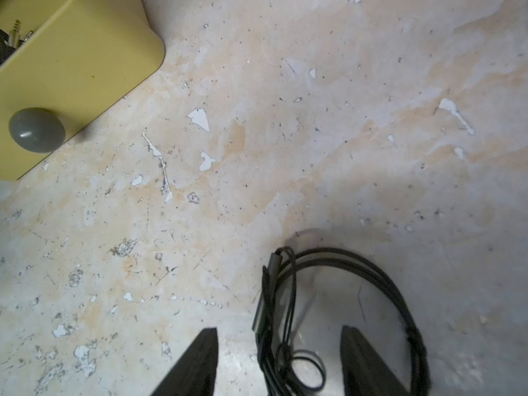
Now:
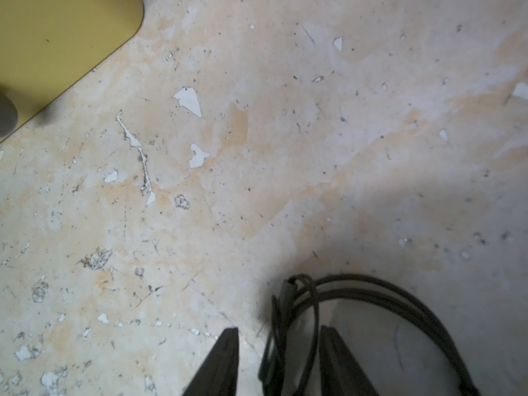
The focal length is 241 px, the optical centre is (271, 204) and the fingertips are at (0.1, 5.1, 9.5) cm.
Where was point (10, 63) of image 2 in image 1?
[64, 94]
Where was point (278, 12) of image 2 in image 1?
[268, 50]
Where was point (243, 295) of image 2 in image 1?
[241, 269]
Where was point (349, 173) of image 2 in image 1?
[322, 170]
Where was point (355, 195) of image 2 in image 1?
[326, 187]
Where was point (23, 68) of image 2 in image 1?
[72, 97]
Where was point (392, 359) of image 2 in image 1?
[356, 313]
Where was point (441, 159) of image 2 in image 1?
[389, 157]
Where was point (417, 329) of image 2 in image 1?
[375, 287]
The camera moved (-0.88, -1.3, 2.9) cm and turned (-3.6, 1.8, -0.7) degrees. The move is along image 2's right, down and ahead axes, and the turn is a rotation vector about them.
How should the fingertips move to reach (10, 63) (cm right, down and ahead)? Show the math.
In image 1: (64, 94)
Lens distortion: small
With the camera's turn undone = (64, 94) rotated by (3.6, -1.8, 0.7) degrees = (45, 69)
Disparity in x = 45 - 10 = 35 px
Pixels from centre = 45 - 271 = -226 px
Depth = (focal length × move right - pixels from centre × move ahead) / disparity = (241 × (-0.88) - (-226) × 2.9) / 35 = (-212.08 - (-655.4)) / 35 = 443.32 / 35 = 12.7 cm
Right of the camera ≈ -13.9 cm
Down from the camera ≈ -6.9 cm
From the fingertips = (right, down, depth) - fingertips = (-13.9, -6.9, 12.7) - (0.1, 5.1, 9.5) = (-14.0, -12.0, 3.2) cm
Between the fingers? no
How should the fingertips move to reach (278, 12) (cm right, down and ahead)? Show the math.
In image 1: (268, 50)
Lens distortion: small
With the camera's turn undone = (268, 50) rotated by (3.6, -1.8, 0.7) degrees = (262, 28)
Disparity in x = 262 - 278 = -16 px
Pixels from centre = 262 - 271 = -9 px
Depth = (focal length × move right - pixels from centre × move ahead) / disparity = (241 × (-0.88) - (-9) × 2.9) / (-16) = (-212.08 - (-26.1)) / (-16) = -185.98 / (-16) = 11.6 cm
Right of the camera ≈ 0.3 cm
Down from the camera ≈ -8.6 cm
From the fingertips = (right, down, depth) - fingertips = (0.3, -8.6, 11.6) - (0.1, 5.1, 9.5) = (0.2, -13.7, 2.1) cm
Between the fingers? no
